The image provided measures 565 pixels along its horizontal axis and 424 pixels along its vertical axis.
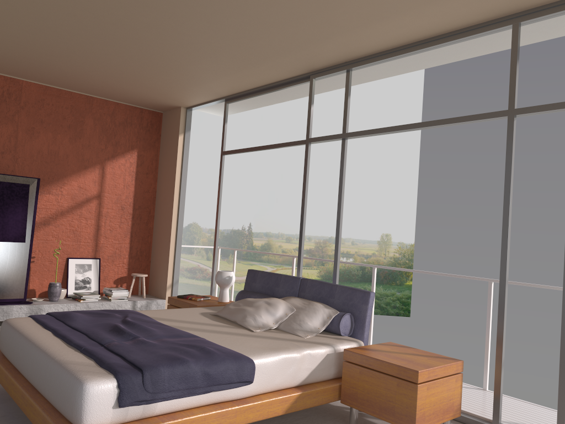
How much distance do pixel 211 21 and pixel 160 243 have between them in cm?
407

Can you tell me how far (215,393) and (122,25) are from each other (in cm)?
336

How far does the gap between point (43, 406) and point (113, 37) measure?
3.46 m

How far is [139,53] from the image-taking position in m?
5.19

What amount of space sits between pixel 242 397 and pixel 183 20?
123 inches

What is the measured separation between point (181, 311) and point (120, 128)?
12.4 feet

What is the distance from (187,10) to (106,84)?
2.84 m

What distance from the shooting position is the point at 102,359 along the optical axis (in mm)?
2762

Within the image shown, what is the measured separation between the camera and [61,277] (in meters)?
6.80

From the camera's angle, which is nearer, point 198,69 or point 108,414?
point 108,414

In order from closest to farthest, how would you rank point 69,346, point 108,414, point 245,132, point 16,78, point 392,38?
point 108,414, point 69,346, point 392,38, point 16,78, point 245,132

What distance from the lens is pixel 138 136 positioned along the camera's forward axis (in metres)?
7.51

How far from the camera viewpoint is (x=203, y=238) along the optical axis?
24104 millimetres

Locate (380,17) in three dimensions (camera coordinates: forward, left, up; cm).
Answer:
(396, -79, 157)

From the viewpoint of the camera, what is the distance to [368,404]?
11.0ft

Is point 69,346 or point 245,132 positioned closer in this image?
point 69,346

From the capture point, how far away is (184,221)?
24.1 meters

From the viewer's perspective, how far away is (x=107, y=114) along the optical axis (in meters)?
7.20

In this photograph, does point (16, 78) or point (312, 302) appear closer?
point (312, 302)

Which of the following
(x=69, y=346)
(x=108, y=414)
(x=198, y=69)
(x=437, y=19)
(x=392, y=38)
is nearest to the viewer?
(x=108, y=414)

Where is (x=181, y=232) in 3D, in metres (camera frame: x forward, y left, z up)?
(7.34, 1.52, -0.31)

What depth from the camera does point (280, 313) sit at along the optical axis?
13.5 feet

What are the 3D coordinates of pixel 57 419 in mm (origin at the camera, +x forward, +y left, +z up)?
(2575, 1183, -1093)
